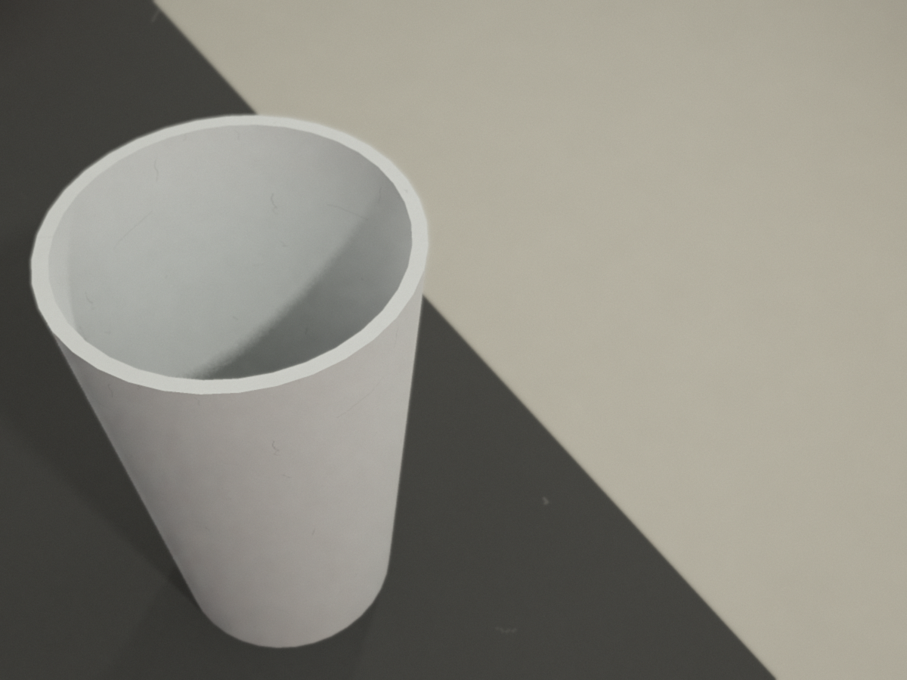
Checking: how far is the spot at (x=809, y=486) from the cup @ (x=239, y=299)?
approximately 92.8 cm
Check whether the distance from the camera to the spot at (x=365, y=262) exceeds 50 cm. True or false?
false
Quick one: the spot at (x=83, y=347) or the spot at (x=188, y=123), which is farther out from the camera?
the spot at (x=188, y=123)
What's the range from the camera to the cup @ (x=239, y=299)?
approximately 28.0 cm
